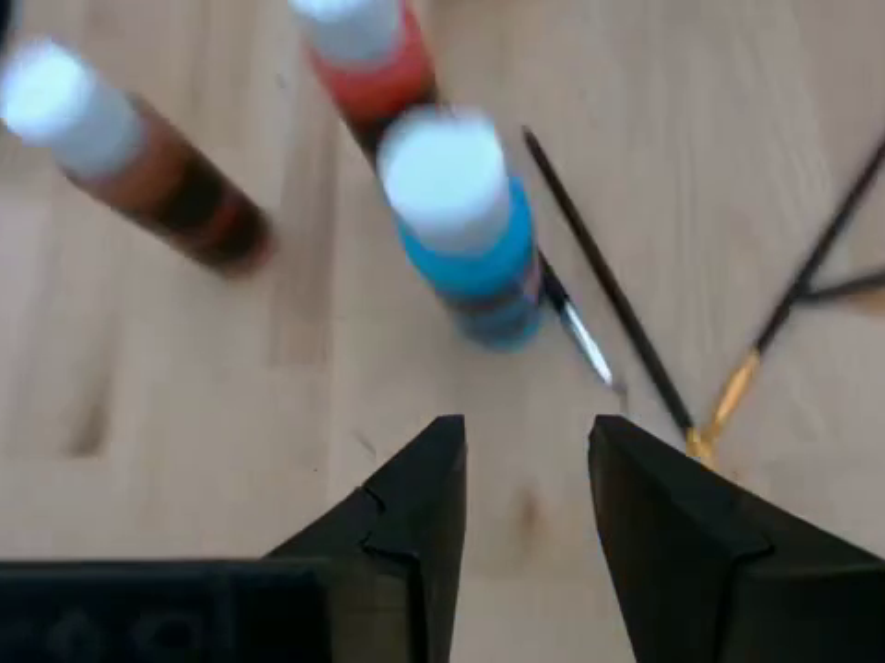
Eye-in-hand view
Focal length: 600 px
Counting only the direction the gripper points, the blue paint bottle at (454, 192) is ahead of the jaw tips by 1.4 in.
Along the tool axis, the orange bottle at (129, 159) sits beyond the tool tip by 3.3 in.
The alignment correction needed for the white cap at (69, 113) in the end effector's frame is 4.6 in left and 2.2 in up.
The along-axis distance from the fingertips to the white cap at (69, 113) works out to 2.7 in.
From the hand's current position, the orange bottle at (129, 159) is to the left.
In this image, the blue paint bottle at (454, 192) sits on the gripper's left.
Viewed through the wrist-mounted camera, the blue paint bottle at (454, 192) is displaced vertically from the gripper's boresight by 1.5 in up.
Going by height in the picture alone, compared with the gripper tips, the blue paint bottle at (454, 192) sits higher.
